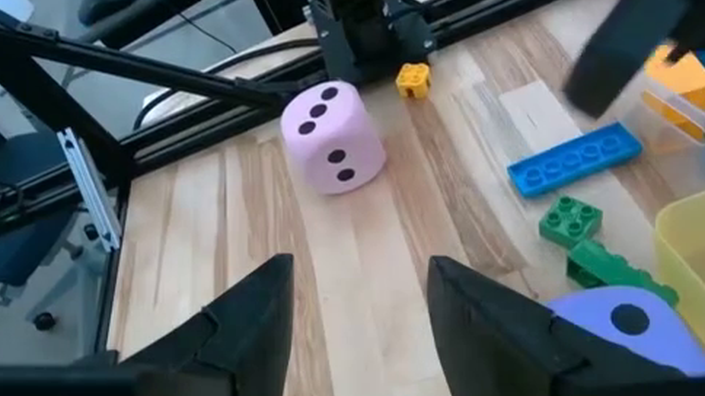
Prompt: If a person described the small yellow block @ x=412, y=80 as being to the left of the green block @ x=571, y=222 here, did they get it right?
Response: yes

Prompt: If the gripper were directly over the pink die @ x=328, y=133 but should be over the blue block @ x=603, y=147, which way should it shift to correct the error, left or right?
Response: right

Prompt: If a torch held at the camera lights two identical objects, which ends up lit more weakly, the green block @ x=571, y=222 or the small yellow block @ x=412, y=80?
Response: the small yellow block

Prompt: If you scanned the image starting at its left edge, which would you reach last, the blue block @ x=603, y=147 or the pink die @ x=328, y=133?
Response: the blue block

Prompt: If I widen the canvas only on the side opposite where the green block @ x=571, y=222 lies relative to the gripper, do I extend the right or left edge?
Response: left

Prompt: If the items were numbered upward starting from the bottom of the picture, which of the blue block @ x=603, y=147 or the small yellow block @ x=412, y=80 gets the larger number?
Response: the small yellow block

